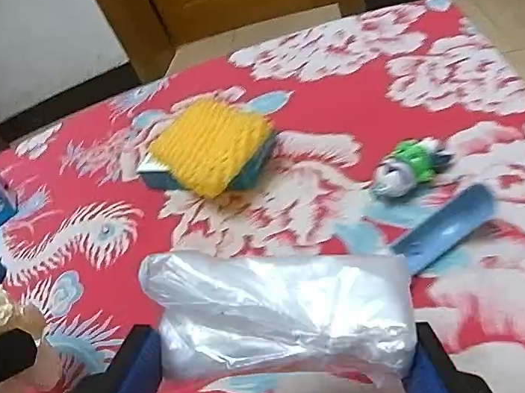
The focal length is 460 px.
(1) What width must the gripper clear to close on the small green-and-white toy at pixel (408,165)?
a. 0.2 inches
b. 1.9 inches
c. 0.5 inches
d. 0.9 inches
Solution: d.
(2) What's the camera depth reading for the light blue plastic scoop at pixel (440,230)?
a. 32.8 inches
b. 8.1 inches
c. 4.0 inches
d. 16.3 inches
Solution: b.
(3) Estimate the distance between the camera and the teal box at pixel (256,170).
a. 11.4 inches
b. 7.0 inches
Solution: a.
